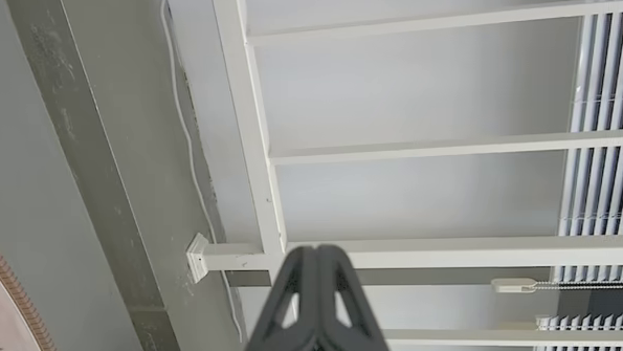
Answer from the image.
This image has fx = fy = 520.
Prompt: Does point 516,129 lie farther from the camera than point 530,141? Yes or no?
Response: yes

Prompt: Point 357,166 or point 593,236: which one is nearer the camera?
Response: point 593,236

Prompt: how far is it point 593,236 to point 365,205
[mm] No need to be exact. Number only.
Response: 441

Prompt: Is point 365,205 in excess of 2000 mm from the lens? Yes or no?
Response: no

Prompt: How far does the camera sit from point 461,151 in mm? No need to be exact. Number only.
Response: 784

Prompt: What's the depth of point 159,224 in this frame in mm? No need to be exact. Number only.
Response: 829

